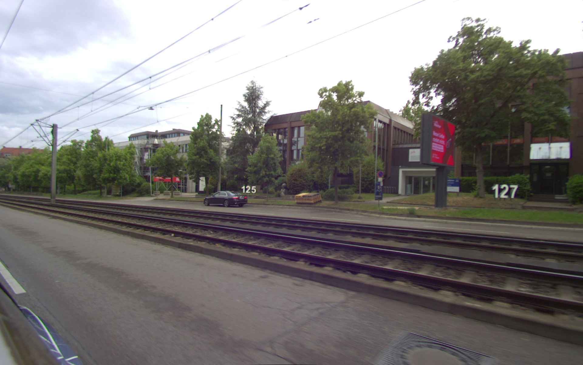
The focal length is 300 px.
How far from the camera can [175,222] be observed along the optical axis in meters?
13.6

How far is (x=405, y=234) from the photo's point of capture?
31.6ft

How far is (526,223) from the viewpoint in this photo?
13.9 meters

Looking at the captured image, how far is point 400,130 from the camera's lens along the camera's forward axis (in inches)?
1677

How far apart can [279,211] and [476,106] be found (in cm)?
1558

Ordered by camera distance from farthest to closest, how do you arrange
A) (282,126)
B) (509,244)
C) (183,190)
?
(183,190) → (282,126) → (509,244)

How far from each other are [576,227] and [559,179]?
1520cm

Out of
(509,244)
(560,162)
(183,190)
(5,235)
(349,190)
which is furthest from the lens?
(183,190)

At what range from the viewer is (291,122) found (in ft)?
143

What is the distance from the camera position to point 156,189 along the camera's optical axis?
54394mm

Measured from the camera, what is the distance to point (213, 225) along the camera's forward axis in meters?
12.0

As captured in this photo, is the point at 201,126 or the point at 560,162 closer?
the point at 560,162

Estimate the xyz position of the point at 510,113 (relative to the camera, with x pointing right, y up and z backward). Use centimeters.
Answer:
(1639, 481, -2222)

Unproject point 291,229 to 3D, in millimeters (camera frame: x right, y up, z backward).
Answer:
(169, -1667, -10906)

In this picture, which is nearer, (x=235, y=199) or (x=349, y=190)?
(x=235, y=199)

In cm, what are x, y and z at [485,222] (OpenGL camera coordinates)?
(974, -197, -1486)

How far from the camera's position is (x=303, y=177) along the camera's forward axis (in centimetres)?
3461

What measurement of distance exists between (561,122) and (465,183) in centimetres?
892

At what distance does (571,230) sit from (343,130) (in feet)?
45.1

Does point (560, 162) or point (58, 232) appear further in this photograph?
point (560, 162)

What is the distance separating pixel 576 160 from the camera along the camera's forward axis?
75.5ft

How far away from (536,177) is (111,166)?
54.4 metres

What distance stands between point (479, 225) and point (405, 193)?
75.4ft
